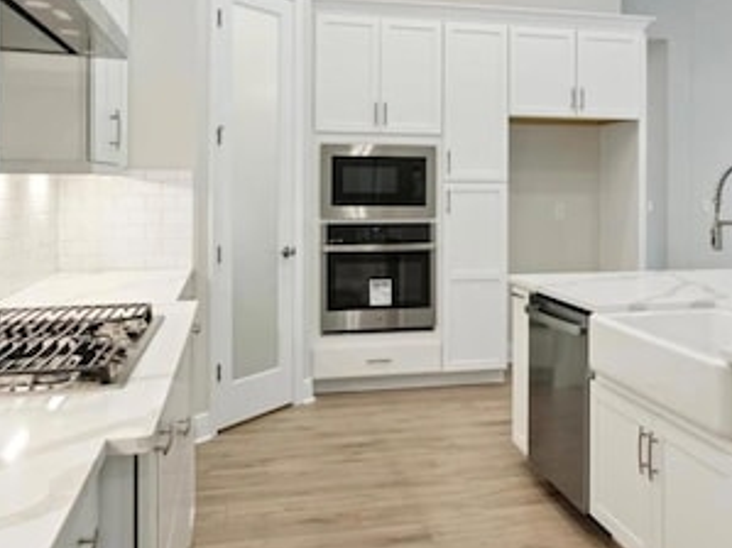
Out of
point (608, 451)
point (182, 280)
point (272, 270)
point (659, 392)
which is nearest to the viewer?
point (659, 392)

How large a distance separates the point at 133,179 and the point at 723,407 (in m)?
2.88

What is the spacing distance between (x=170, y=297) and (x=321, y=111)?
206 cm

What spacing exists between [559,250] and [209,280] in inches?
115

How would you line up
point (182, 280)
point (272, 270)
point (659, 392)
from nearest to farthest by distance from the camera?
1. point (659, 392)
2. point (182, 280)
3. point (272, 270)

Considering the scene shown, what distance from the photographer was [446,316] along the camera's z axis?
5015mm

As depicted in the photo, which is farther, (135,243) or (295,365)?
(295,365)

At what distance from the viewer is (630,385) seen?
246cm

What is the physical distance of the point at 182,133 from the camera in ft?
12.7

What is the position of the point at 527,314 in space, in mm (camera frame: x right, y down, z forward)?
(701, 170, 3337)

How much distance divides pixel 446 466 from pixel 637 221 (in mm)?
2540

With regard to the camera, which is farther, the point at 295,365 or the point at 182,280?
the point at 295,365

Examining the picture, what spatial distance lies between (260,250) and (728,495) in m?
2.89

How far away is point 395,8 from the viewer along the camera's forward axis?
15.5 ft

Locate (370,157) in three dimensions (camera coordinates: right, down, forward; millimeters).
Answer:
(43, -725, 4825)

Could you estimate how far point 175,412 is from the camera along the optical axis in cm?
202

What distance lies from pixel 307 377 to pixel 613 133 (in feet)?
9.22

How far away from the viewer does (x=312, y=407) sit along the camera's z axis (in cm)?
471

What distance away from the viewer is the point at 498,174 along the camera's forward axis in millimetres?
4983

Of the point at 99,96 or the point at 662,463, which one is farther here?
the point at 99,96

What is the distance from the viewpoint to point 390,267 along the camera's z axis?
4948mm

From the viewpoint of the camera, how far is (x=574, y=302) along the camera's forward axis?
2.86 meters

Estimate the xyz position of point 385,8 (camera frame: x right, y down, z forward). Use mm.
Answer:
(124, -1642, 4699)
